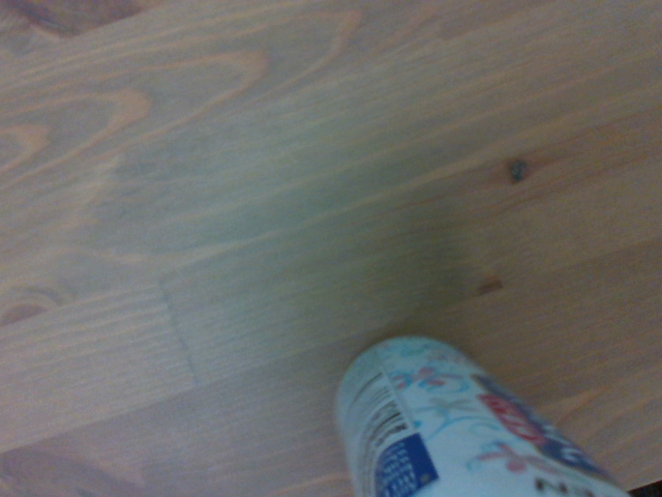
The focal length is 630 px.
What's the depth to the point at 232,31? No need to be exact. 22cm
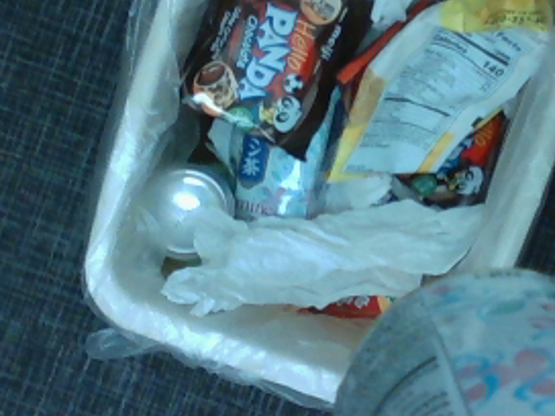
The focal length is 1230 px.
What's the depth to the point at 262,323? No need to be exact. 69cm
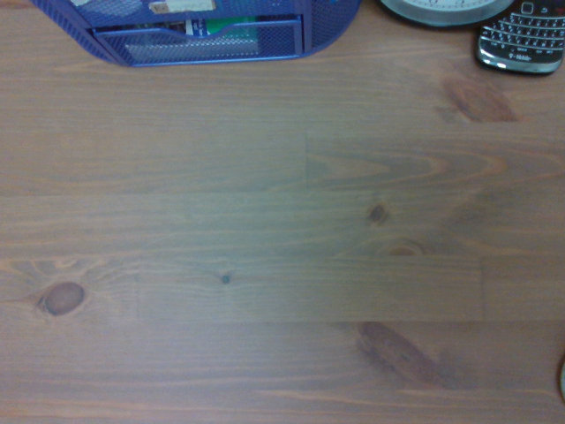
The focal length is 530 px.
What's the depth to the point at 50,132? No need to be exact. 37cm
